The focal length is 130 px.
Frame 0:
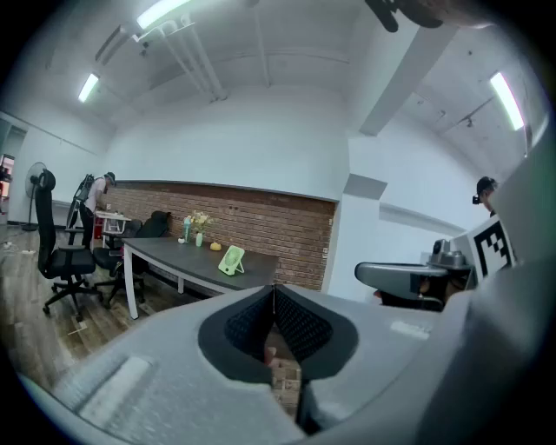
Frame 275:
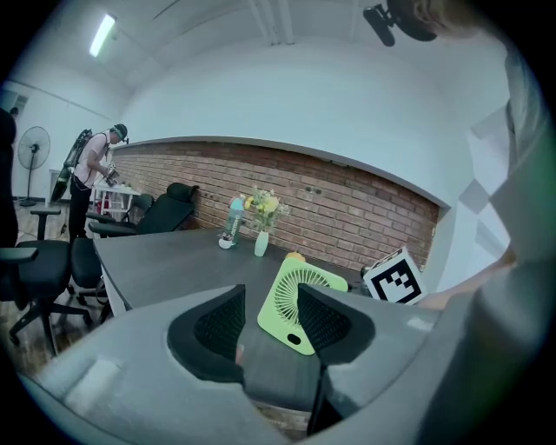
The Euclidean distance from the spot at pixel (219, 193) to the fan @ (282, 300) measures 3.3 feet.
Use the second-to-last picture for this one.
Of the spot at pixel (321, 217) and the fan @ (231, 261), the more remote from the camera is the spot at pixel (321, 217).
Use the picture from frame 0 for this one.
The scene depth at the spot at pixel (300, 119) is 4.4 feet.
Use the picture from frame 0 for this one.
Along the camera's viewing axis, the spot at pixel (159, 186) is 5.3 feet out.
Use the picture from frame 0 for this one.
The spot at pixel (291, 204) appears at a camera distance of 4.7 feet.
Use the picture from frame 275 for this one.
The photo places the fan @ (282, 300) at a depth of 0.8 feet.
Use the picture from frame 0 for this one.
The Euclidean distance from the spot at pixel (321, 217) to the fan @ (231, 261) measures 3.4 feet.
